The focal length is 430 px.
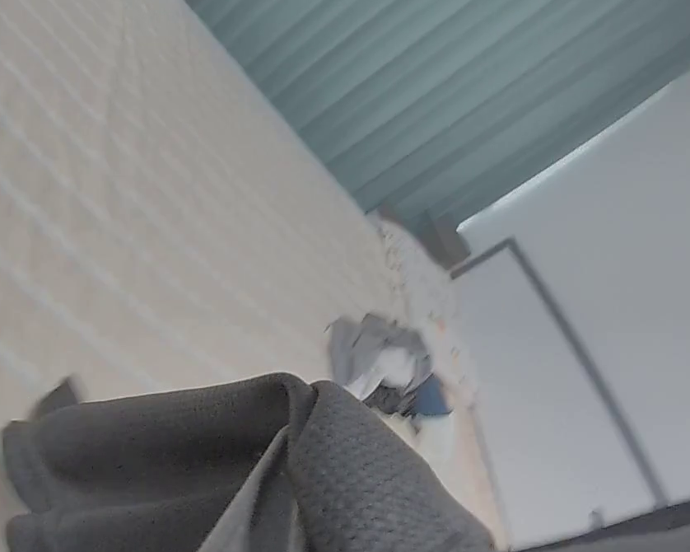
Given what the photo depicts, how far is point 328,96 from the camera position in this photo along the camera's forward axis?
1733 mm

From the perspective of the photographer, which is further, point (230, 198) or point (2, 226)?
point (230, 198)

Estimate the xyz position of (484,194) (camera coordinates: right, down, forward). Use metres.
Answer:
(0.715, -0.400, 2.105)

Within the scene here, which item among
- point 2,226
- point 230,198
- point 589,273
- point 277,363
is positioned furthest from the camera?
point 589,273

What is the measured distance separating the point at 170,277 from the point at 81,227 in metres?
0.141

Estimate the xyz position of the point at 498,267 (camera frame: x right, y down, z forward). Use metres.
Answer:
(0.668, -0.027, 1.821)

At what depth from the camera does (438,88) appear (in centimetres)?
174.1

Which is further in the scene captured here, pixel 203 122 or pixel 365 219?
pixel 365 219

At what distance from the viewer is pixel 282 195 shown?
107.3 cm

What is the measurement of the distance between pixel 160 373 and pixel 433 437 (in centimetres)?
70.6

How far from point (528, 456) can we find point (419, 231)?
126.5 centimetres

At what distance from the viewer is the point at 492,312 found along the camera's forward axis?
168.3 cm

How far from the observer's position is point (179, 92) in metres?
0.846

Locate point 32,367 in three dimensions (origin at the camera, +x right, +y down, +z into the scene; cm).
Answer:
(-27.7, 9.1, 33.0)

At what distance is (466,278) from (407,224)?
0.460 metres

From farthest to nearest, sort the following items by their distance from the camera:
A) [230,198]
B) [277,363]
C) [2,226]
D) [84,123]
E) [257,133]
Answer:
[257,133] → [230,198] → [277,363] → [84,123] → [2,226]

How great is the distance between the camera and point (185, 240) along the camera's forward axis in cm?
62.8

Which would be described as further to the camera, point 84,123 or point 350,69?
point 350,69

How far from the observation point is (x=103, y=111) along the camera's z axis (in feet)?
1.888

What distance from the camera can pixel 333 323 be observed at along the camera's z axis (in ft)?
3.097

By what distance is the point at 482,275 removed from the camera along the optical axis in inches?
72.81

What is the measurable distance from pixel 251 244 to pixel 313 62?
1167 mm

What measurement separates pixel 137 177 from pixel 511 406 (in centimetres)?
130.2
